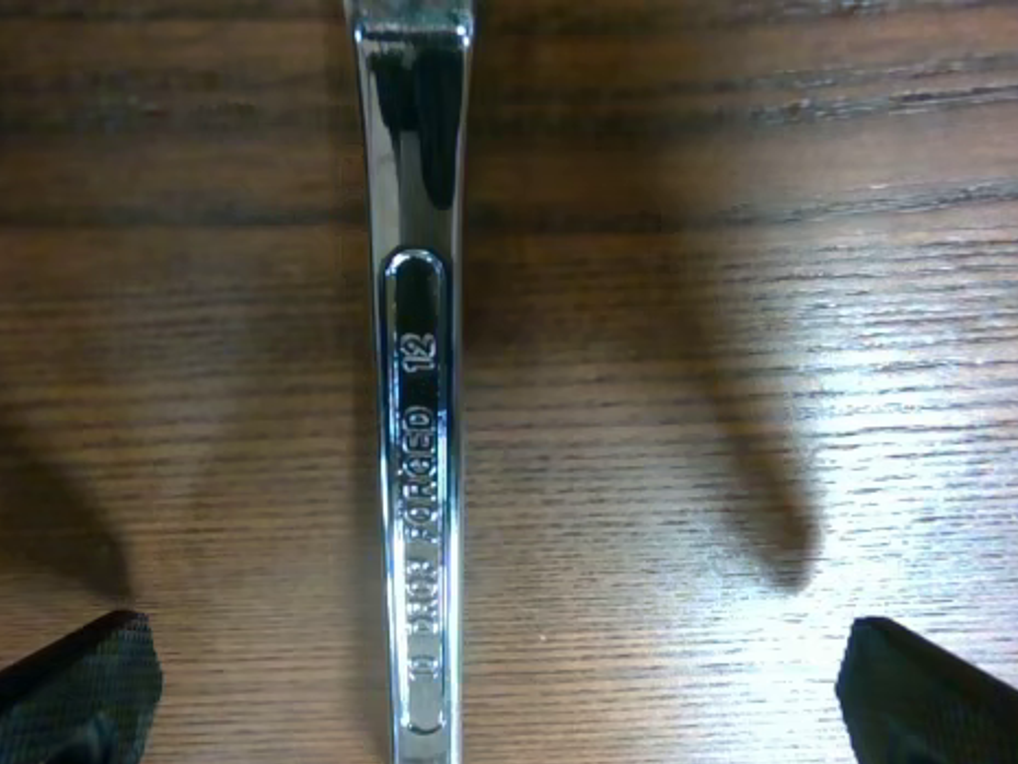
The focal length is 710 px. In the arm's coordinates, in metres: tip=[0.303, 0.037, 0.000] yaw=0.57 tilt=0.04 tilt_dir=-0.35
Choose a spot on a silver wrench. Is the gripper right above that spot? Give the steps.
Silver wrench: at (412, 33)
Where the gripper would land: (494, 591)
Error right in the picture ≈ -0.008 m
Error up in the picture ≈ 0.074 m
Picture right, in the arm's axes = (cos(yaw), sin(yaw)) = (cos(0.57), sin(0.57)) = (0.842, 0.540)
Picture up, in the arm's axes = (-sin(yaw), cos(yaw)) = (-0.540, 0.842)
Move = error right · picture right + error up · picture up = -0.008 · (0.842, 0.540) + 0.074 · (-0.540, 0.842) = (-0.047, 0.058) m
New position = tip + move = (0.303, 0.037) + (-0.047, 0.058) = (0.256, 0.095) m
Distance to move = √((-0.047)² + 0.058²) = 0.075 m
Lined up (within 0.02 m)? 0.075 ≥ 0.02, so no
